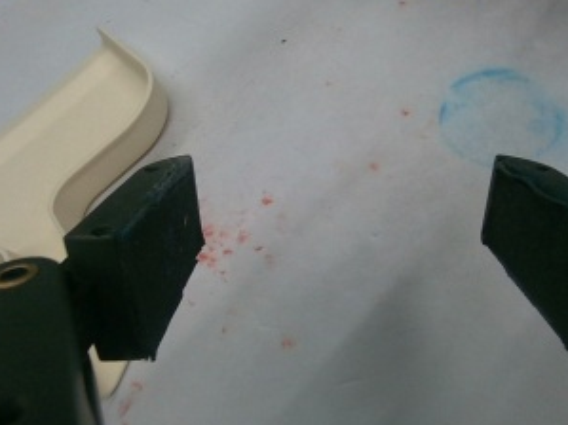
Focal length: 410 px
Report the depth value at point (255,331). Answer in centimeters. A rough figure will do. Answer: 15 centimeters
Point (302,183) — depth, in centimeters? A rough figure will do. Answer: 17 centimeters
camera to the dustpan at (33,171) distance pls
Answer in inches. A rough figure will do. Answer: 9 inches
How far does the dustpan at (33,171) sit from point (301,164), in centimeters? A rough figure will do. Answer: 15 centimeters
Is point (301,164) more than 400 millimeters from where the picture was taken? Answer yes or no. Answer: no
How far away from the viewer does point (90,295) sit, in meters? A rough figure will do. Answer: 0.08 meters
